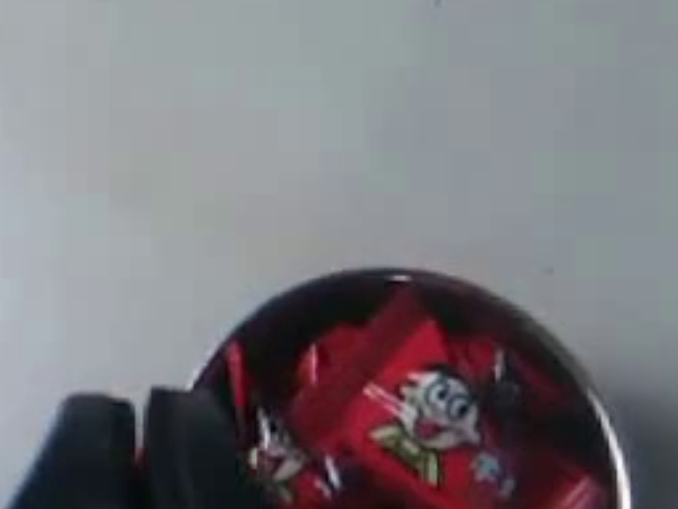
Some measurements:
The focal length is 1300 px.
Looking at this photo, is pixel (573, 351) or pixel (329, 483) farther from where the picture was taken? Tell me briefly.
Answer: pixel (573, 351)
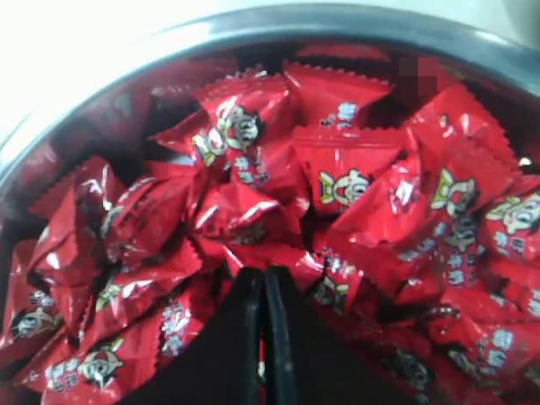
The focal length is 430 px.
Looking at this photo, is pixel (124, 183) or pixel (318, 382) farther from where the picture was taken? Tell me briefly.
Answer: pixel (124, 183)
